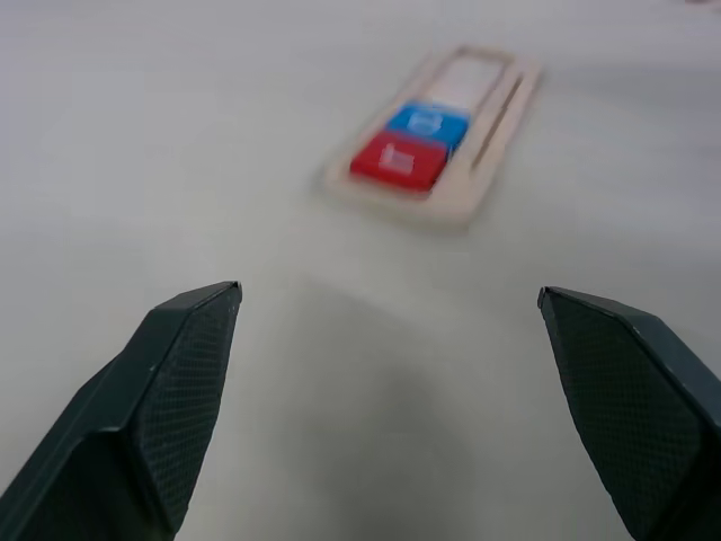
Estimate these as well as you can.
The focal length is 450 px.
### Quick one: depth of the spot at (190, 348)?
Maybe 72 mm.

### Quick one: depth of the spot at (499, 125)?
Maybe 226 mm.

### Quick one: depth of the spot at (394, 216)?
Maybe 188 mm.

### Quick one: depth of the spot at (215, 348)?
Maybe 85 mm.

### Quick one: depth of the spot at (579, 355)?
Maybe 86 mm.

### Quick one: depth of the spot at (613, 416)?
Maybe 74 mm.

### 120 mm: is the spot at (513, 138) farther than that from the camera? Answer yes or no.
yes

